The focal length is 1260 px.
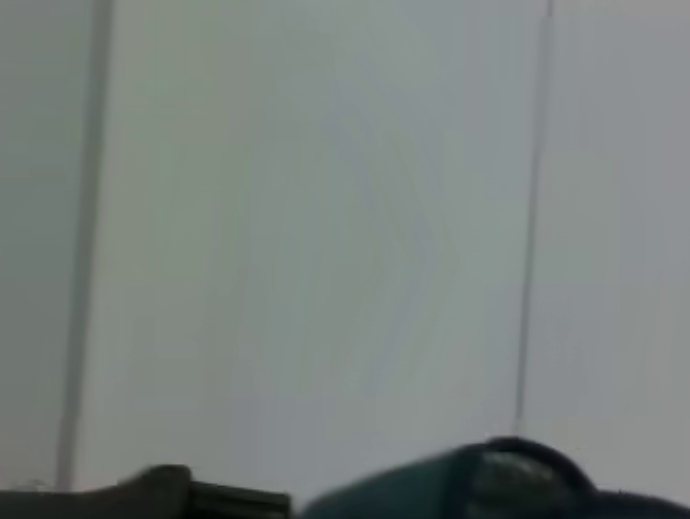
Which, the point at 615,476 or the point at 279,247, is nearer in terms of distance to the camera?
the point at 615,476

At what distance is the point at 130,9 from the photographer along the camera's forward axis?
3.604 feet

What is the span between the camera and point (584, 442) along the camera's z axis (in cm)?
62.6

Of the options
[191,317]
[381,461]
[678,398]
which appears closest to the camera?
[678,398]

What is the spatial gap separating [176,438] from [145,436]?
0.189 feet

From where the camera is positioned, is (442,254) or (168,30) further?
(168,30)

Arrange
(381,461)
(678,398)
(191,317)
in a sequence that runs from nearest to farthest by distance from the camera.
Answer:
(678,398), (381,461), (191,317)

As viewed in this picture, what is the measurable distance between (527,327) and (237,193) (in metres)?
0.327

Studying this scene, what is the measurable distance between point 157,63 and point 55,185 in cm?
17.2

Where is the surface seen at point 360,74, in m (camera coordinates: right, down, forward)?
(0.010, -0.116, 0.796)

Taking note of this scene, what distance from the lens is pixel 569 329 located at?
0.635m

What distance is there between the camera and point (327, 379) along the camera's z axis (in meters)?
0.816

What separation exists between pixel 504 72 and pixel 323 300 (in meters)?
0.216

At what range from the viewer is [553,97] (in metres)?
0.650

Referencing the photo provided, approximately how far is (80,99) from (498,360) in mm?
608

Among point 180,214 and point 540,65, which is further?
point 180,214

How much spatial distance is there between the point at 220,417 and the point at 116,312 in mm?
213

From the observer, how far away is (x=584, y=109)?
0.630m

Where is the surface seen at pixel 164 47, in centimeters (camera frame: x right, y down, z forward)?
(-15.0, -17.7, 104.1)

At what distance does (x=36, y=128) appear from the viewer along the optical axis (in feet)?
3.707

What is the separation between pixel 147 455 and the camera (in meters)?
1.035

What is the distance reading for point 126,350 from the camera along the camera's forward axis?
42.32 inches

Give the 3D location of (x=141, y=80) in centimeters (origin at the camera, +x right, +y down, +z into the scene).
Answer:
(-17.4, -15.4, 107.4)
